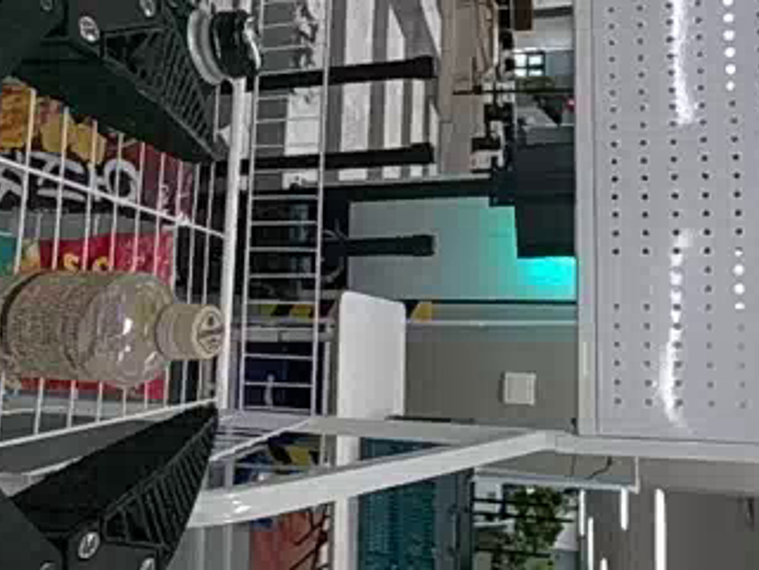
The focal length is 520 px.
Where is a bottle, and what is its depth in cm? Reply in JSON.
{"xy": [100, 326], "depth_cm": 25.2}
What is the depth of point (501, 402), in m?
2.057
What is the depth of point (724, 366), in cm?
41.2
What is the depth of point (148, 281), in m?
0.276
